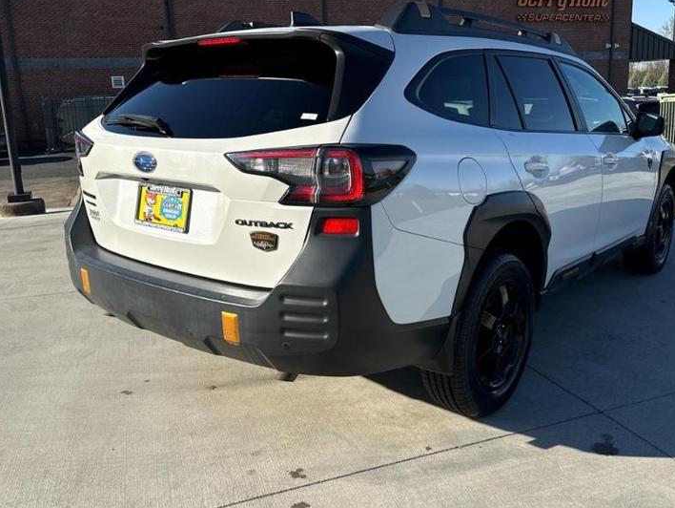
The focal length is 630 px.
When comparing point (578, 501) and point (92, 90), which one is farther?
point (92, 90)

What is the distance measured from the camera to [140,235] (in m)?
2.94

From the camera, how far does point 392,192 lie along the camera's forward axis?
2418mm

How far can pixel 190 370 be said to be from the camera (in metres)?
3.80

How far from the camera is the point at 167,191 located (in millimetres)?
2784

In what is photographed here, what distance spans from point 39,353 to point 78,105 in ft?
68.7

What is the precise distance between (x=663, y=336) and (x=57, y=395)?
3.71m

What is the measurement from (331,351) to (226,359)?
5.47 feet

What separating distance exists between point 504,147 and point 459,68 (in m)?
0.45

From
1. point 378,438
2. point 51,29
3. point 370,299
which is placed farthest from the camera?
point 51,29

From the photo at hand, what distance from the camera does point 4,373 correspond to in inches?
150

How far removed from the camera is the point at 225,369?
12.4ft

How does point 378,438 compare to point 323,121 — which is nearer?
point 323,121

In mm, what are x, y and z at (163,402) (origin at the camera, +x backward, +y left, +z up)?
(-3420, 915, -780)

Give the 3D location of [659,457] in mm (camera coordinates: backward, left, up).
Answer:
(-2793, -1428, -902)

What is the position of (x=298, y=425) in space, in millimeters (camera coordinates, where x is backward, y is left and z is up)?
(-3155, 187, -837)

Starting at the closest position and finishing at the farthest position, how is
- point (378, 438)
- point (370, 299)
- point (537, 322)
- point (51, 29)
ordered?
point (370, 299) < point (378, 438) < point (537, 322) < point (51, 29)

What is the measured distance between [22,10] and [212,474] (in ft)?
83.5

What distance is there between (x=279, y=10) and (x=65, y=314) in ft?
77.9

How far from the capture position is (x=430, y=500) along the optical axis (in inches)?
101

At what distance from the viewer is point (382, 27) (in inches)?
114

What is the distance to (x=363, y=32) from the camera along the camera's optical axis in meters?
2.71

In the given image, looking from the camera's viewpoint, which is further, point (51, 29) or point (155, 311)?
point (51, 29)
